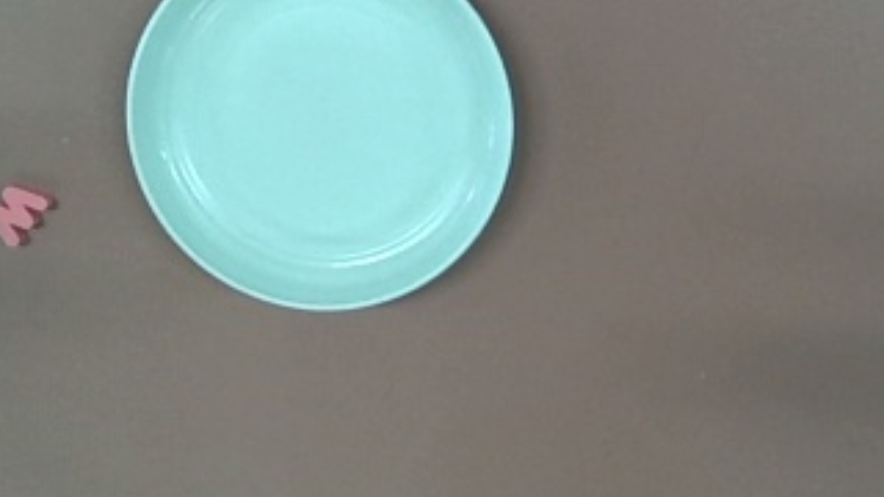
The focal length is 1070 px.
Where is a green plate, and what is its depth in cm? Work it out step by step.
Pixel: (319, 120)
Endpoints: (125, 120), (515, 120)
Span in the image = 515 - 125 = 390 px
True span: about 20.1 cm
Depth = focal length * true span / span in the image = 1070 * 20.1 / 390 = 55.1 cm
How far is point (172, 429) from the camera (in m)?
0.616
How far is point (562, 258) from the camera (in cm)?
58.0
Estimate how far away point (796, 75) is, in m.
0.553
